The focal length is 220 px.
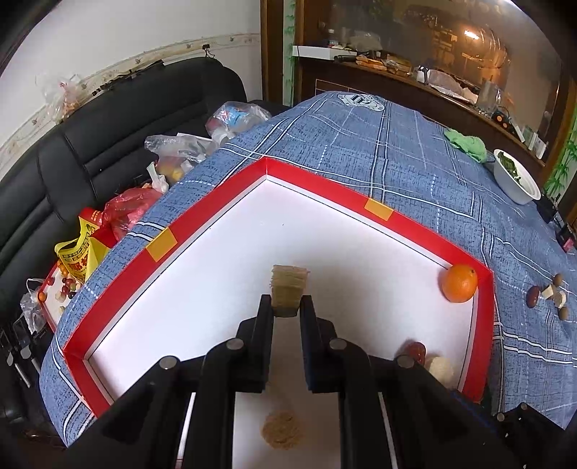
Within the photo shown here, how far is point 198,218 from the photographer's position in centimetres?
17.1

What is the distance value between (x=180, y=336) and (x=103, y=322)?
65 mm

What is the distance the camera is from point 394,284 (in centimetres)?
15.7

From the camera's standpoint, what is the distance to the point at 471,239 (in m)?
0.191

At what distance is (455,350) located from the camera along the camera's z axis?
4.72 inches

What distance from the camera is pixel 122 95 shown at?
0.551 meters

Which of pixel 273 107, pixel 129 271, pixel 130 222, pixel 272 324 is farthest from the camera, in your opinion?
pixel 273 107

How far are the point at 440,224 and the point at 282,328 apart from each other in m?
0.201

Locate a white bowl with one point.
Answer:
(514, 178)

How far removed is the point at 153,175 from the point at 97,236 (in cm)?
27.9

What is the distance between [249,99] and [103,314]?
1.423 m

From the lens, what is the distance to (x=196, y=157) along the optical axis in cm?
62.6

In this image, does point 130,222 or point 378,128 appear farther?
point 130,222

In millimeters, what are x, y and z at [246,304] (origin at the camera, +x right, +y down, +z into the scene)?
(-27, 40, 144)

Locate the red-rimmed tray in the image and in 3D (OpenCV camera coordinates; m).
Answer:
(224, 201), at (-0.055, -0.038, 0.189)

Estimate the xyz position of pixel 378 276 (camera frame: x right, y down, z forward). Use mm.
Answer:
(71, 25, 161)

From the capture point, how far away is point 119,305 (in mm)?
125

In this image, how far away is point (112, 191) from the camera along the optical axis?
62.4 cm

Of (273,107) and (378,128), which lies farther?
(273,107)

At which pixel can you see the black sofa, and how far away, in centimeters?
(119, 119), 57.9 centimeters
